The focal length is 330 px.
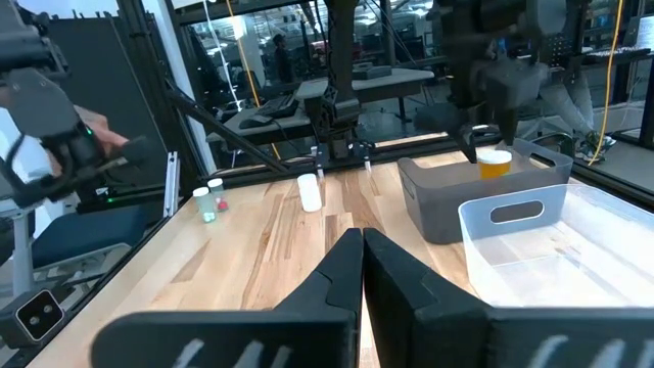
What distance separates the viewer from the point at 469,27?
1.388 feet

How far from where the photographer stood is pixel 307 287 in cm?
6.6

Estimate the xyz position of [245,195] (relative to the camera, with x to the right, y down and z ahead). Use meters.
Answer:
(-0.192, 0.026, 0.718)

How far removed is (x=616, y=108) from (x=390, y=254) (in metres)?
4.17

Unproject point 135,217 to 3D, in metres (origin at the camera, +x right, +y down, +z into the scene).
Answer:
(-1.034, 0.175, 1.706)

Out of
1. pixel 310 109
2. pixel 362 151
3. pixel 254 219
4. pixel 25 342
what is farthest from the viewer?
pixel 310 109

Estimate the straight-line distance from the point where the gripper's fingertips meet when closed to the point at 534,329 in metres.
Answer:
0.07

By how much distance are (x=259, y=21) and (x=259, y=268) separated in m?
3.63

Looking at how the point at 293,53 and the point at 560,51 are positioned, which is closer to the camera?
the point at 560,51

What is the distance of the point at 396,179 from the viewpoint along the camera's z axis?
0.66 metres

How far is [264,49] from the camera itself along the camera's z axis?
3.57 m

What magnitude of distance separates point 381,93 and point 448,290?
110.0cm

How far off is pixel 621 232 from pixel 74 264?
1801 mm

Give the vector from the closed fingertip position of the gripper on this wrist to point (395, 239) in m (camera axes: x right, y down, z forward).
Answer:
(0.074, 0.059, 0.346)

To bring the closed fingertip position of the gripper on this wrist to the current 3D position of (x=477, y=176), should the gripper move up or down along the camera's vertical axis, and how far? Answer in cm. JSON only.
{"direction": "up", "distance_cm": 3.0}

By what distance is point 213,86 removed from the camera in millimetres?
3728

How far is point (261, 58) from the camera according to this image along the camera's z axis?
3.60 metres

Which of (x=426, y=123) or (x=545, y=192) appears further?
(x=426, y=123)

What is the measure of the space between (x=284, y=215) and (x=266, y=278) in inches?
7.22

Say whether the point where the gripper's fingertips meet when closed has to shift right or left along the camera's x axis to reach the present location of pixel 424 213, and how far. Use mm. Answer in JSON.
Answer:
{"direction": "right", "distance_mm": 103}

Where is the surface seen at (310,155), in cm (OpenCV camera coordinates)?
(-6.1, -6.9, 83.2)

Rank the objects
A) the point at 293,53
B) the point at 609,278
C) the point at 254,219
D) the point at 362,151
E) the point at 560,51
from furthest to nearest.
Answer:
1. the point at 293,53
2. the point at 560,51
3. the point at 362,151
4. the point at 254,219
5. the point at 609,278

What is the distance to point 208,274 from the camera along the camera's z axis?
1.480ft

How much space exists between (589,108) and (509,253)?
305.4 cm

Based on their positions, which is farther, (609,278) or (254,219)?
(254,219)

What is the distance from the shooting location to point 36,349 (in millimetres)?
366

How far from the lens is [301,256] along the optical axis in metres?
0.46
